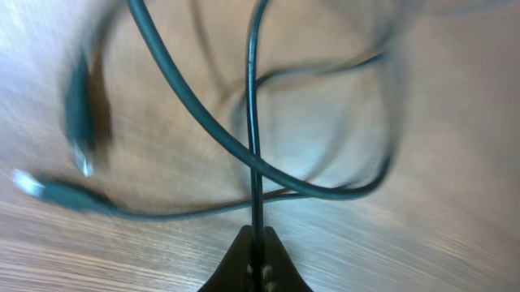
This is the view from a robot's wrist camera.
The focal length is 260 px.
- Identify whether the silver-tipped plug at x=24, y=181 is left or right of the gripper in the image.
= left
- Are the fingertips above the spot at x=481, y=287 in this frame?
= yes
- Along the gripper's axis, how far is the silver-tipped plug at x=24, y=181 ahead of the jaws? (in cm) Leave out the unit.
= 2.8
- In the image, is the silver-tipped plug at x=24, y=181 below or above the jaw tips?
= above
